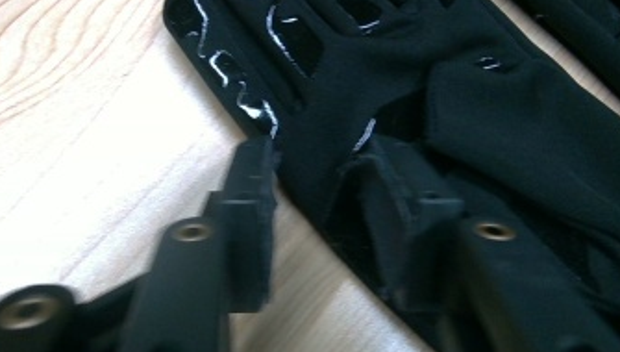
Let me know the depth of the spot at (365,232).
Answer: ~9.9 cm
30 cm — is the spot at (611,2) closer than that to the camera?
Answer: Yes
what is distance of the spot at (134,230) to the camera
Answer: ~10.3 cm
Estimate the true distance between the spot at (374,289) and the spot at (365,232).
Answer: ~1.8 cm
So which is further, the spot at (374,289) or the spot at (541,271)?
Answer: The spot at (374,289)
